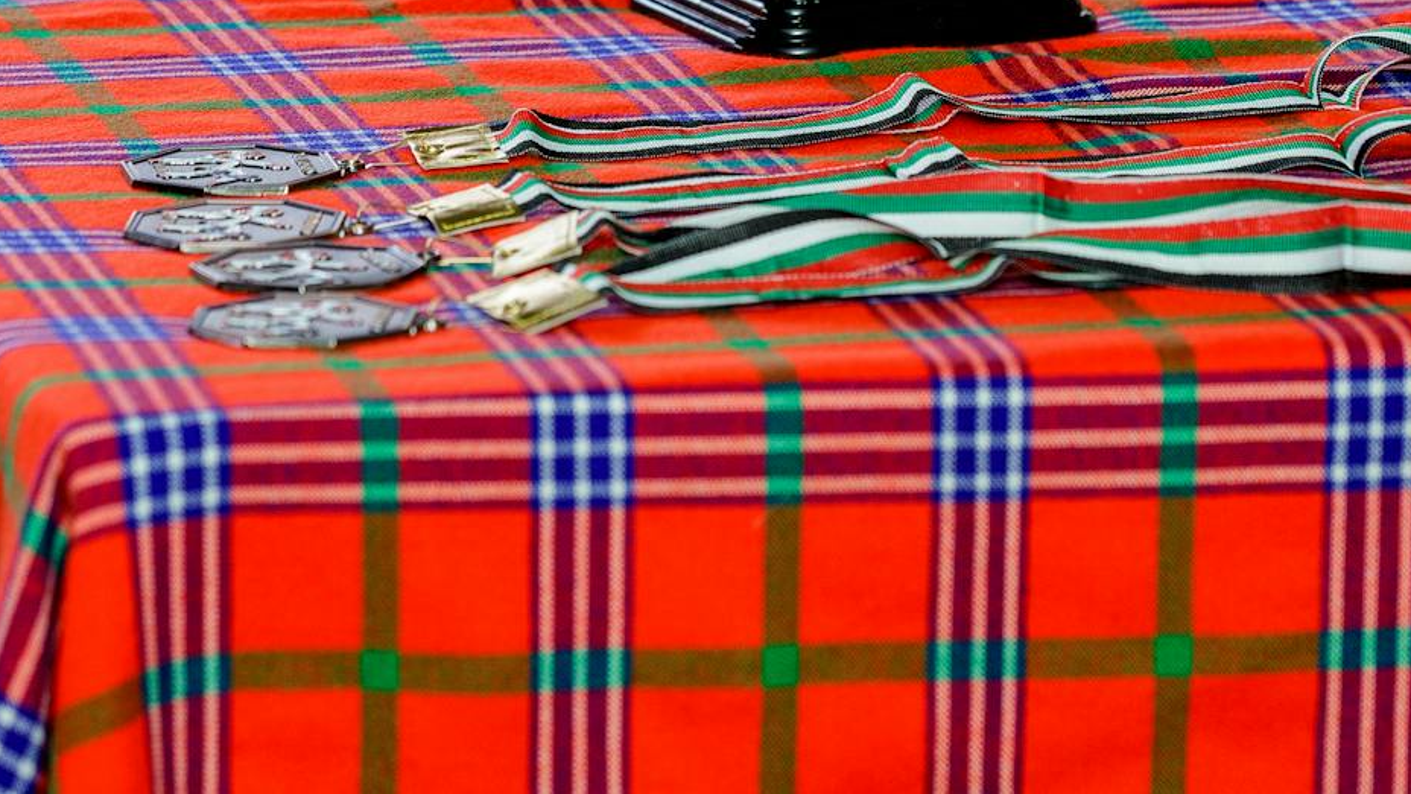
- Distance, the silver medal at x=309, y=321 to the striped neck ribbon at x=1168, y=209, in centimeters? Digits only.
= 21.7
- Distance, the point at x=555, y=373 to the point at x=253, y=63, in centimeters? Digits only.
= 26.3
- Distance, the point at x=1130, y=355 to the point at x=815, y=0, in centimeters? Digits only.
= 25.3
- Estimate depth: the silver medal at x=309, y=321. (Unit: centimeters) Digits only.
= 162.2
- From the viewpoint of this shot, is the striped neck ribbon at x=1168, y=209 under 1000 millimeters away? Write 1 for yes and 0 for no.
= 0
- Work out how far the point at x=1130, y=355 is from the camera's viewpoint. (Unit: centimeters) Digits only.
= 162.2
